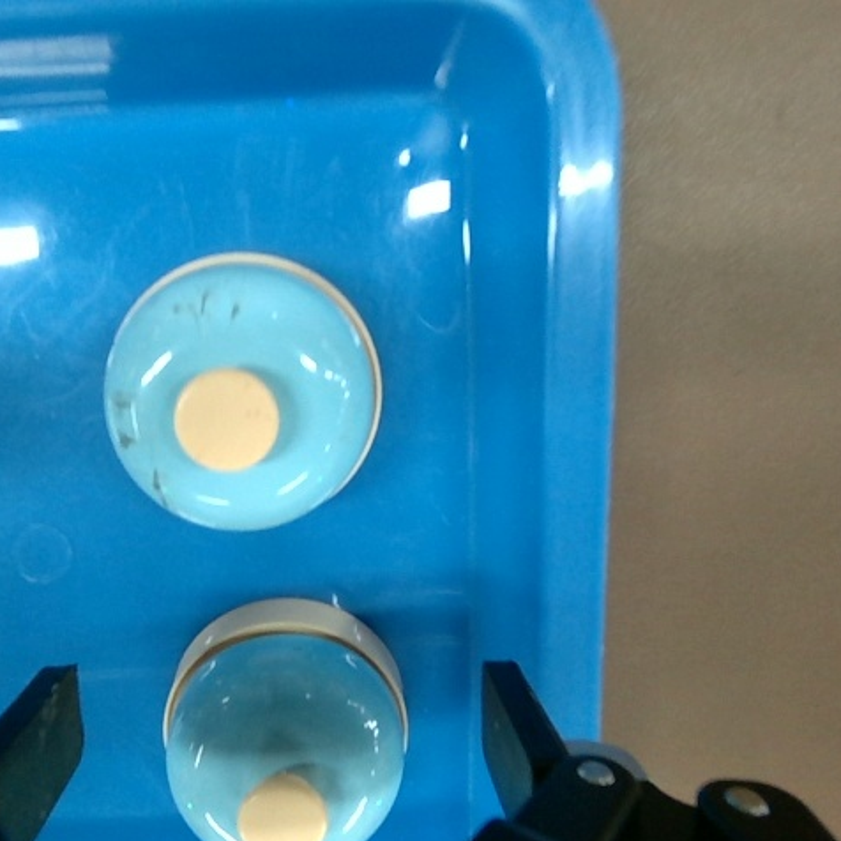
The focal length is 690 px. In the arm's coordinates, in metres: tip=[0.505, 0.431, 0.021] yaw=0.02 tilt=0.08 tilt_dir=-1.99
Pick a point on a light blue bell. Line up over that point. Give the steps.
Light blue bell: pixel (287, 725)
Where the gripper would land: (280, 675)
Gap right in the picture ~ 0.002 m
Gap up in the picture ~ -0.003 m
Picture right, in the arm's axes = (cos(yaw), sin(yaw)) = (cos(0.02), sin(0.02)) = (1.000, 0.020)
Picture up, in the arm's axes = (-sin(yaw), cos(yaw)) = (-0.020, 1.000)
Move = gap right * picture right + gap up * picture up = 0.002 * (1.000, 0.020) + (-0.003) * (-0.020, 1.000) = (0.002, -0.003) m
Goal = tip + move = (0.505, 0.431) + (0.002, -0.003) = (0.507, 0.428) m
Distance to move = sqrt(0.002**2 + (-0.003)**2) = 0.004 m
Lined up before the move (within 0.02 m)? 0.004 < 0.02, so yes
